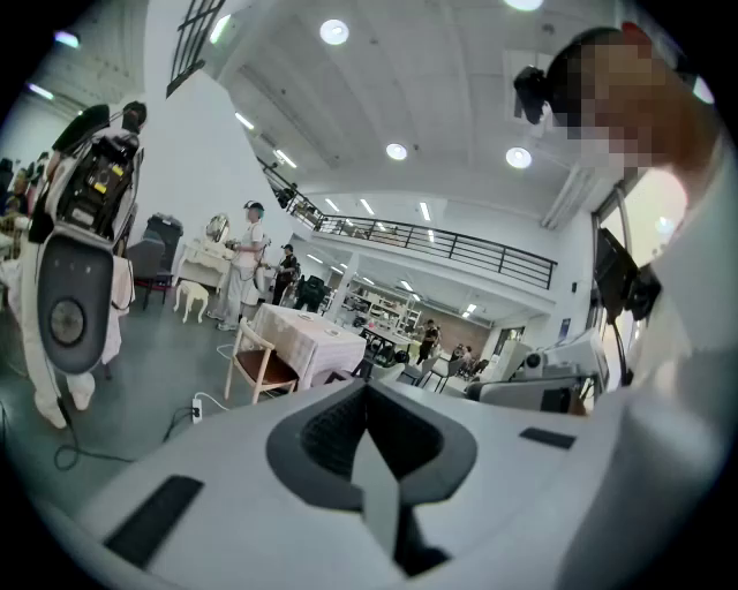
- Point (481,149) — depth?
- 9.6 ft.
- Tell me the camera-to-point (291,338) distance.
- 3.5 ft.
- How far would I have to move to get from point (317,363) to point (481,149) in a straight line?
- 17.1 ft.
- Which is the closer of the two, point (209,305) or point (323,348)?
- Point (323,348).
